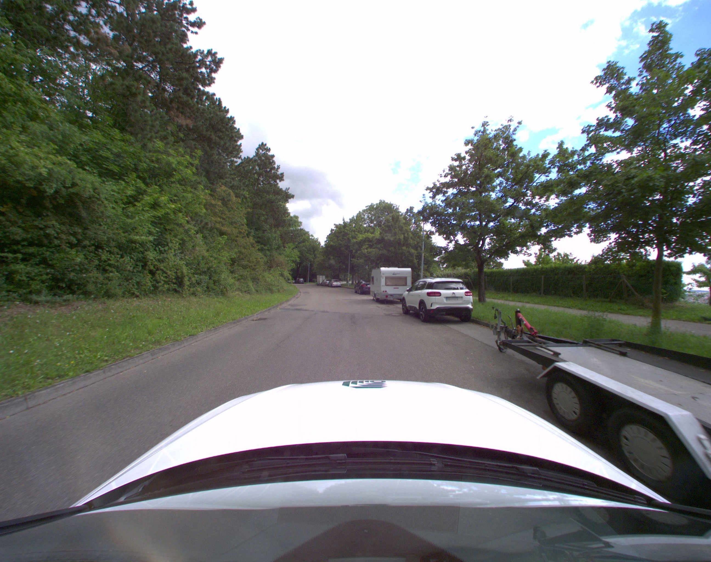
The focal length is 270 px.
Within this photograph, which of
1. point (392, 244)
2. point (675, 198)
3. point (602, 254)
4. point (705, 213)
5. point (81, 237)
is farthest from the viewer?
point (392, 244)

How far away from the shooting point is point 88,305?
6405mm

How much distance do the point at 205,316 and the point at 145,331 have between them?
8.39 feet

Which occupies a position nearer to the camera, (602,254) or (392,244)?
(602,254)

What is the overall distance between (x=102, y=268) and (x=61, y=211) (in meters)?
1.67

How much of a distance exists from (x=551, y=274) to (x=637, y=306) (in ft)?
20.2

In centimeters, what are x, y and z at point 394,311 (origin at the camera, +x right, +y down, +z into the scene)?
(179, 165, 1410)

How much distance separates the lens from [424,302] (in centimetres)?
1009

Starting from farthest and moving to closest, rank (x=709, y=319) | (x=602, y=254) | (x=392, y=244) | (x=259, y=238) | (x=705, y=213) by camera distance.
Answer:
(x=392, y=244)
(x=259, y=238)
(x=709, y=319)
(x=602, y=254)
(x=705, y=213)

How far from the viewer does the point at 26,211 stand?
18.5ft

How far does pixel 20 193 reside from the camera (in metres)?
6.13

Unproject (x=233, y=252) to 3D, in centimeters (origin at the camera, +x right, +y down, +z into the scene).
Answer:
(-783, -163, 1636)

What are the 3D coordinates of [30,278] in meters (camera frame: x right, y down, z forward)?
(-7.07, -0.02, 5.70)

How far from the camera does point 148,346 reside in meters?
5.55

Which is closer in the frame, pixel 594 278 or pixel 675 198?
pixel 675 198

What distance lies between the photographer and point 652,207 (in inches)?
260

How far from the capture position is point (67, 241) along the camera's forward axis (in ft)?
21.8

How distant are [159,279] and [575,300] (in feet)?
70.4

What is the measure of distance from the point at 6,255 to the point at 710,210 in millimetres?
13446

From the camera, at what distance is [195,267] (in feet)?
35.5

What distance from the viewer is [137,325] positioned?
21.4 ft

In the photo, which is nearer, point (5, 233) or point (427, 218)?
point (5, 233)

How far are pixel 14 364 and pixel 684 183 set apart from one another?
13.0 m
